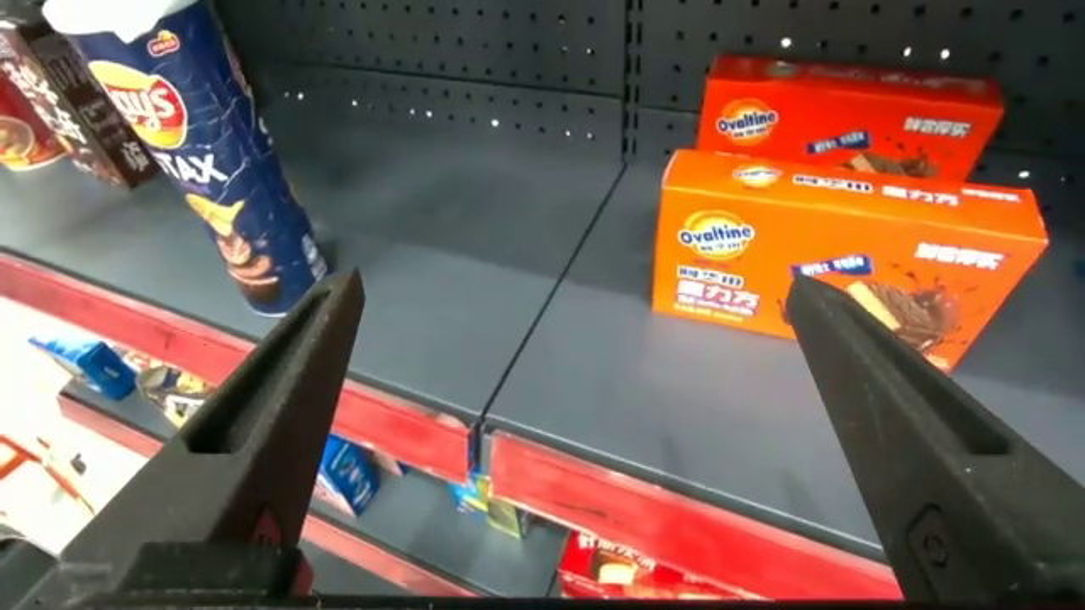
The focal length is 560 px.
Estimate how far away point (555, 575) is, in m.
0.64
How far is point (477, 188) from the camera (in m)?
0.48
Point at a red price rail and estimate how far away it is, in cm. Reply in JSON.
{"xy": [643, 492], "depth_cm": 29.0}
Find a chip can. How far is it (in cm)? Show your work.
Location: (212, 171)
Opposite edges: (158, 162), (252, 95)
Apparent size = sqrt((252 - 158)^2 + (162 - 95)^2) = 115 px
Physical size: about 6.4 cm
Depth = focal length * physical size / apparent size = 560 * 6.4 / 115 = 31.2 cm
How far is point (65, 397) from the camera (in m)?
0.88
